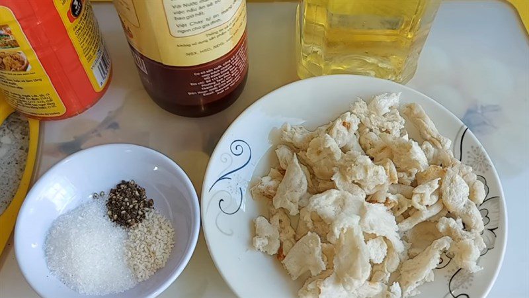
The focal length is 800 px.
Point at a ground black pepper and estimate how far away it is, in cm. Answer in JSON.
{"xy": [127, 204], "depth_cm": 48.3}
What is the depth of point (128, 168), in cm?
49.6
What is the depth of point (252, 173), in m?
0.488
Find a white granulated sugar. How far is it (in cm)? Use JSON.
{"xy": [88, 251], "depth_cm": 46.6}
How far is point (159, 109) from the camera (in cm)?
54.0
